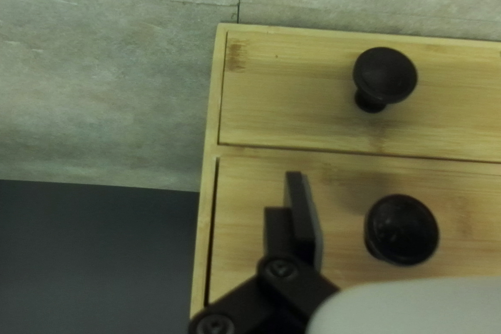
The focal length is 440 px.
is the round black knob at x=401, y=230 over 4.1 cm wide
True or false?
False.
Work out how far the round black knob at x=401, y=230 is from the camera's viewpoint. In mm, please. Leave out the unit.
176
